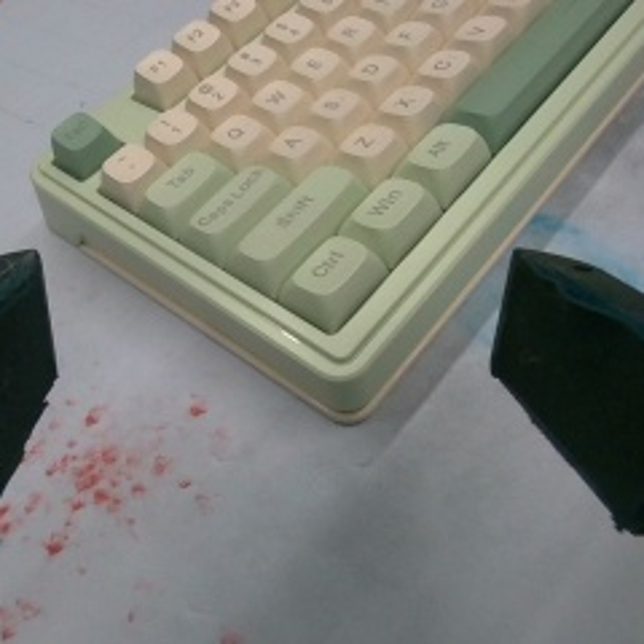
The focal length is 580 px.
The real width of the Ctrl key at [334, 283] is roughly 0.022 m.
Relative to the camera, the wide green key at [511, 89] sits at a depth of 0.160 m.
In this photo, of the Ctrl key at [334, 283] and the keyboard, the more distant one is the keyboard.
